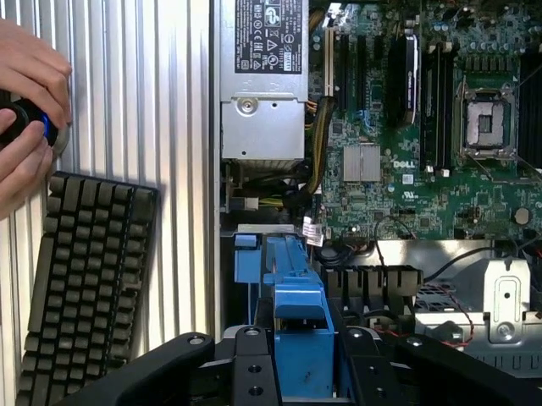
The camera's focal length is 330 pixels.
> Quick one: depth of pixel (359, 63)?
398 mm.
> Quick one: depth of the keyboard at (84, 279)?
394 mm.
> Quick one: depth of pixel (41, 330)?
395 mm.
